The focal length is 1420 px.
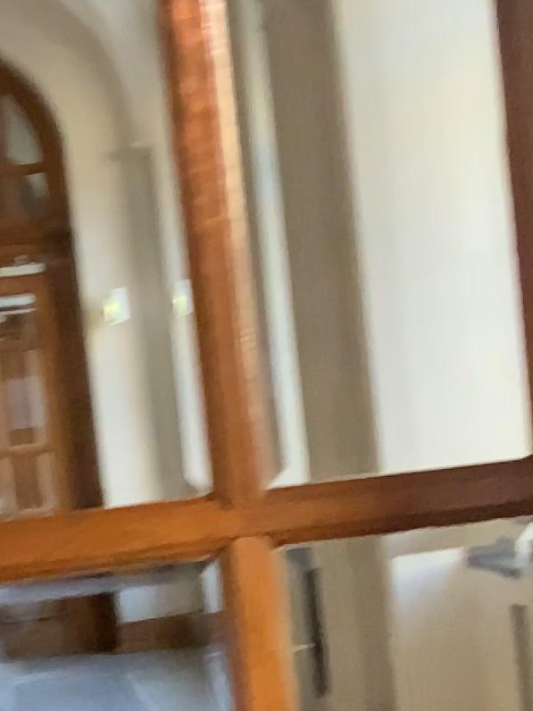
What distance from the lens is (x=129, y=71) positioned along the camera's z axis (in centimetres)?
246

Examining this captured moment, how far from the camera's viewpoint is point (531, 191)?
165cm

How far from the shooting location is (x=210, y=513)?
156 centimetres

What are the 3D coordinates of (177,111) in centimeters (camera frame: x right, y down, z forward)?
(-10, -26, 156)

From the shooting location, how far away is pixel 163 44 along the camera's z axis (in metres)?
1.58

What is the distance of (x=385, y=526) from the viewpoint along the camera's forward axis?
5.30ft

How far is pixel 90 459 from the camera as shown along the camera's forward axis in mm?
1577

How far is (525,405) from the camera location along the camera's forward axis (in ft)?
5.40

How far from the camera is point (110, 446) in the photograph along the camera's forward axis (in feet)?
7.48

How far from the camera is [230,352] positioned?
158 centimetres

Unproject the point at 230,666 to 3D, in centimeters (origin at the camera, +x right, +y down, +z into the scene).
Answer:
(-4, 35, 156)
